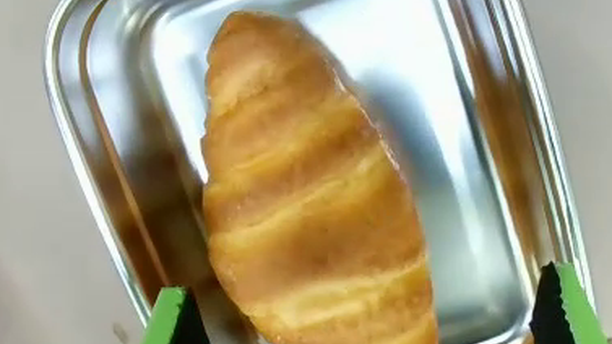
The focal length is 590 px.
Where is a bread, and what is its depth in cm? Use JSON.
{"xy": [312, 218], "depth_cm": 16.4}
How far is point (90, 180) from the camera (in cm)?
16.0
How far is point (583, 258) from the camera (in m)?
0.150
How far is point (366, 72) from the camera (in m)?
0.197
